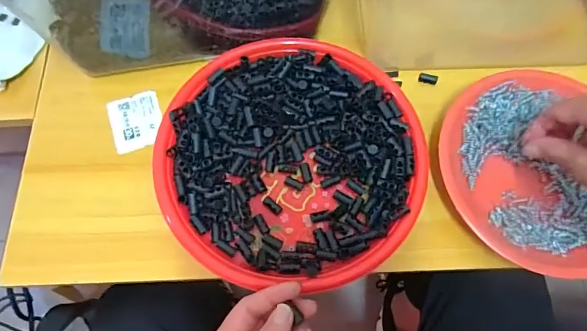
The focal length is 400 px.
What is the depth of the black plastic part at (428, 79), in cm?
42.6
